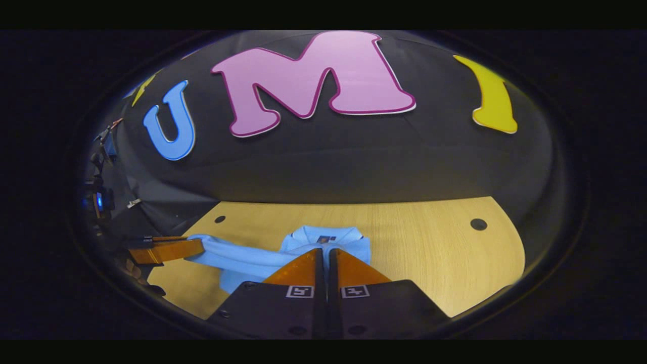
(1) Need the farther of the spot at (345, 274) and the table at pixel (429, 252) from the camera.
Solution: The more distant is the table at pixel (429, 252).
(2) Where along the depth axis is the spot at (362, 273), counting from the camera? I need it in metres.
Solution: Close to 0.090 metres.
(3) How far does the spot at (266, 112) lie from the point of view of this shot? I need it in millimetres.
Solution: About 246 millimetres.
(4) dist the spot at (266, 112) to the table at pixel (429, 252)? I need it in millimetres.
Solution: I'd say 506 millimetres.
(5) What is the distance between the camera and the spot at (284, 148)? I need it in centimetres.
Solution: Roughly 32.8 centimetres from the viewpoint.
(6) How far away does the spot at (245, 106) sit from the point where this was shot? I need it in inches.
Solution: Depth: 9.1 inches.
